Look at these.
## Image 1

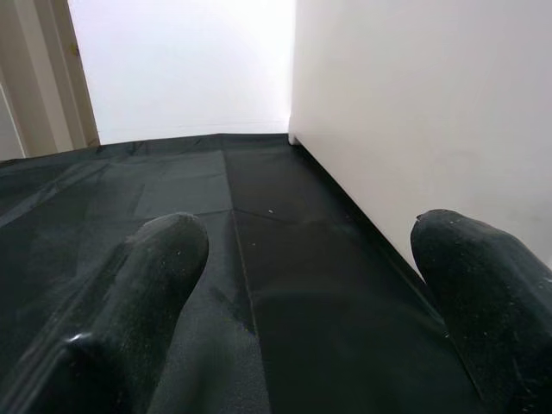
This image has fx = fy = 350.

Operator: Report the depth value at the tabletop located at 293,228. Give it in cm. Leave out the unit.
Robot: 30.0
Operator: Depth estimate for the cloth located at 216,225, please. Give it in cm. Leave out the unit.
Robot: 30.4
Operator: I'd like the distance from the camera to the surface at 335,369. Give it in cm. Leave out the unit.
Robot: 16.9
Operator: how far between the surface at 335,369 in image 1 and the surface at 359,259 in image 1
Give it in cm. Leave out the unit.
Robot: 10.2
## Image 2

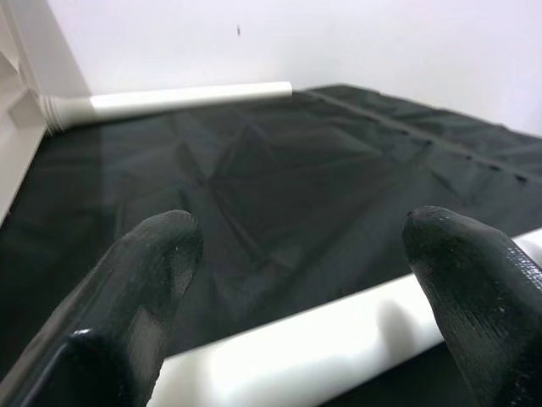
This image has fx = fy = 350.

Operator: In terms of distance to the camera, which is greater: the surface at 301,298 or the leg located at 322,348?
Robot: surface at 301,298
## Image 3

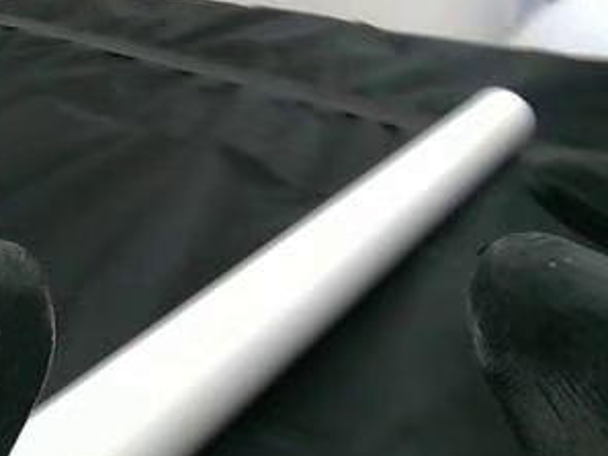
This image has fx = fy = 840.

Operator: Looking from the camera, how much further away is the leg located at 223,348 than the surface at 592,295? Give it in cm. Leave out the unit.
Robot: 14.5
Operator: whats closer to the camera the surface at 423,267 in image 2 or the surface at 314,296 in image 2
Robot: surface at 423,267 in image 2
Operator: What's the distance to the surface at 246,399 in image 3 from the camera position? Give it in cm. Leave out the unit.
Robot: 23.1
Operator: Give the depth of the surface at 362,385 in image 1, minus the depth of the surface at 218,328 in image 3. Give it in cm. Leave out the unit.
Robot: -7.0
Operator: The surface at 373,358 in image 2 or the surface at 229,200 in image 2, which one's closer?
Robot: surface at 373,358 in image 2
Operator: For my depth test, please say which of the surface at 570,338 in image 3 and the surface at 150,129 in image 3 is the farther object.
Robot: surface at 150,129 in image 3
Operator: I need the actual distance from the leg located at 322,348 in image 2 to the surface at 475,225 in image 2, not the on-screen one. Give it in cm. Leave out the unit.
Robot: 7.7
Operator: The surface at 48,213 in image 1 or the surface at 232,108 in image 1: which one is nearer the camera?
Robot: surface at 48,213 in image 1
